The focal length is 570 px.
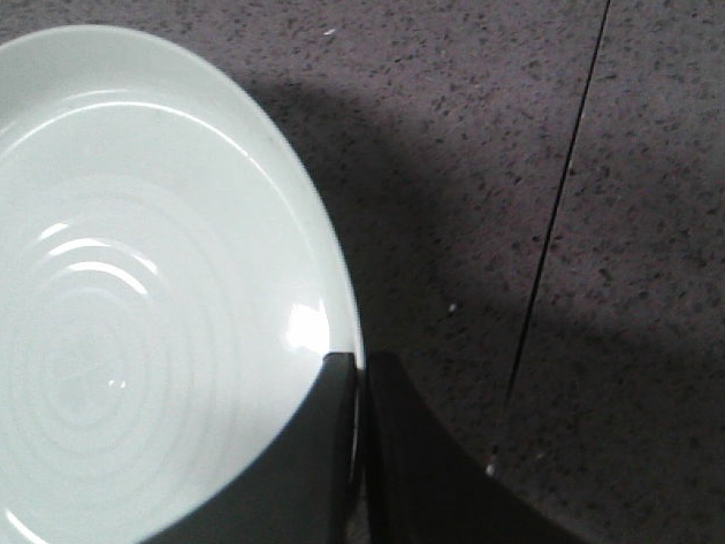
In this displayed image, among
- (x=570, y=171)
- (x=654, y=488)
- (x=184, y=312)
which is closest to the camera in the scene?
(x=184, y=312)

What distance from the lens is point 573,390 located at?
0.18 metres

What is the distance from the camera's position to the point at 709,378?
6.81 inches

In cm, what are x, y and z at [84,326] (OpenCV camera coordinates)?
(-7.7, 1.5, 15.9)

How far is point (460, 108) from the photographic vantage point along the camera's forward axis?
0.21 metres

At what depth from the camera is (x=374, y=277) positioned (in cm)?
20.5

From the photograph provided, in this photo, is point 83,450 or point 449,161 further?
point 449,161

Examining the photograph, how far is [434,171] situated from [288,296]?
88mm

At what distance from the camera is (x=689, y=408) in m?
0.17

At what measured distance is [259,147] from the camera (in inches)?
5.81

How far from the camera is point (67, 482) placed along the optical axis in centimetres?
15.7

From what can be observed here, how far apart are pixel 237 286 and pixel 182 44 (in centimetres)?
15.3

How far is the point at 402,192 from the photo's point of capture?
20.7cm

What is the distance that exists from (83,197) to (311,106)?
3.80 inches

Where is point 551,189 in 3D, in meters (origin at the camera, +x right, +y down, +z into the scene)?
(0.065, -0.029, 0.194)

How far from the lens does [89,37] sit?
0.481ft

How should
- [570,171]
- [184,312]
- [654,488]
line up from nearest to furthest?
[184,312]
[654,488]
[570,171]

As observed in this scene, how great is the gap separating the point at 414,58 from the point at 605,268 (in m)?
0.10

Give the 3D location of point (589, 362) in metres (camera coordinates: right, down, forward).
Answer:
(0.072, 0.029, 0.181)

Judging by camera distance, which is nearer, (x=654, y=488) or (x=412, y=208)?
(x=654, y=488)

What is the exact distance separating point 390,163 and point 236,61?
0.09 meters

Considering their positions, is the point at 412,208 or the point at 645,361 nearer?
the point at 645,361

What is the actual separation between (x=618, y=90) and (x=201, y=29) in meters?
0.17
